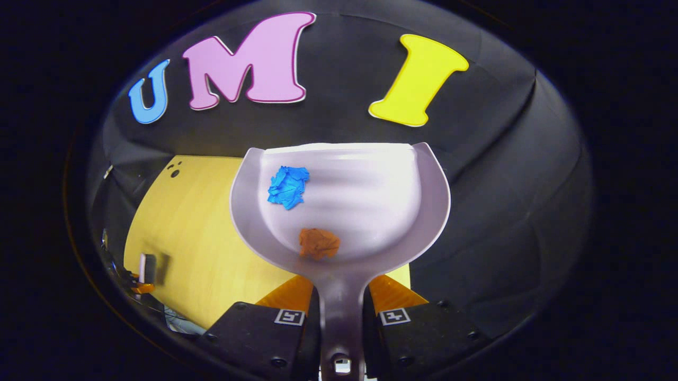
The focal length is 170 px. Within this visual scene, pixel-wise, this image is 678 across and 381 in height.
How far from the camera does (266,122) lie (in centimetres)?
38.1

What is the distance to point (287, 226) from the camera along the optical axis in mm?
172

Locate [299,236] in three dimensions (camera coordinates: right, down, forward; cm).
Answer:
(-4.1, 4.9, 16.4)

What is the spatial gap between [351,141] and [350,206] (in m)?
0.308

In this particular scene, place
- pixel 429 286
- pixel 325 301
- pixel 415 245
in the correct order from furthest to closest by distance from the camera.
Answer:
1. pixel 429 286
2. pixel 415 245
3. pixel 325 301

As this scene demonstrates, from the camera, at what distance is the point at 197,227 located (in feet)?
1.043

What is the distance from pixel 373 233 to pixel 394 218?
0.028 meters

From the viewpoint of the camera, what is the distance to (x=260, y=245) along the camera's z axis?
0.428 feet

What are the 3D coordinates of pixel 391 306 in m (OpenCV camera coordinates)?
(0.029, 0.073, 0.074)

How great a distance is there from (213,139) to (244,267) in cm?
45.7

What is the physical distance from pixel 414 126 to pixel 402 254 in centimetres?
36.3

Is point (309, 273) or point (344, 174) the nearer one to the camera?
point (309, 273)

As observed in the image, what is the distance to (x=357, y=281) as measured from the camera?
11.0 cm

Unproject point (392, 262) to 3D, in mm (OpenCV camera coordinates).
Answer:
(43, 63, 124)

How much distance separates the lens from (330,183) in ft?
0.625

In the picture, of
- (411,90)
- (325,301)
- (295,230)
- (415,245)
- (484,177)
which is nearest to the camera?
(325,301)

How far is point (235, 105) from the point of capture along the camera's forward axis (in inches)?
12.38

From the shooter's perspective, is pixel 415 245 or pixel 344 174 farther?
pixel 344 174

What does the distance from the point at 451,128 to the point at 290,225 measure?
17.50 inches

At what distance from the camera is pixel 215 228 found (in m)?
0.331

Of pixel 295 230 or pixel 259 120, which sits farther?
pixel 259 120

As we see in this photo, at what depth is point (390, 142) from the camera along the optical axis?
41.7 cm

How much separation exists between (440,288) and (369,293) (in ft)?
2.622
